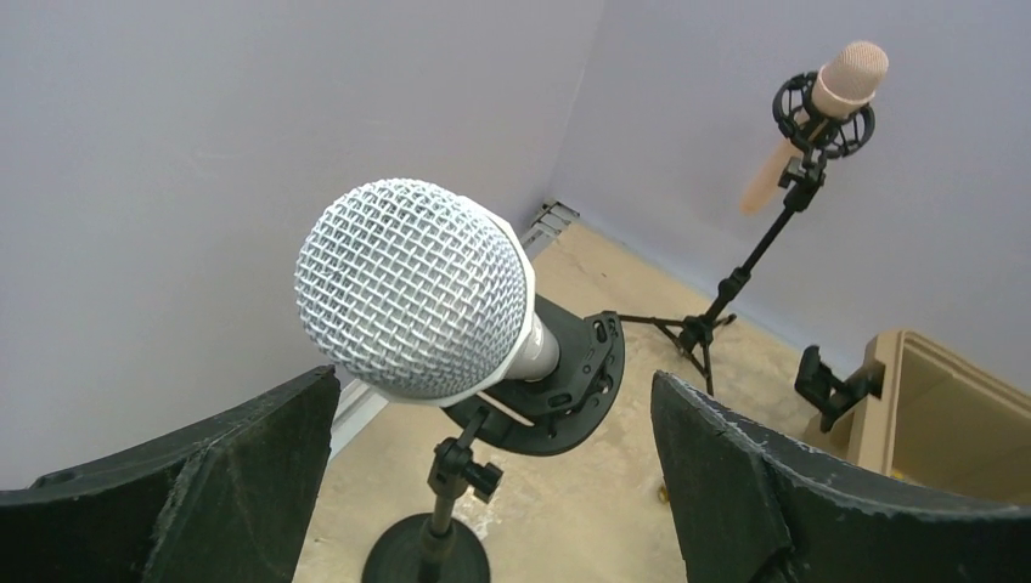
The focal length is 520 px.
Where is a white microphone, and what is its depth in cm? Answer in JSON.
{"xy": [413, 276], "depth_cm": 10.8}
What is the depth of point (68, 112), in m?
0.238
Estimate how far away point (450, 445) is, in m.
0.255
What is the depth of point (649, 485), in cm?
55.1
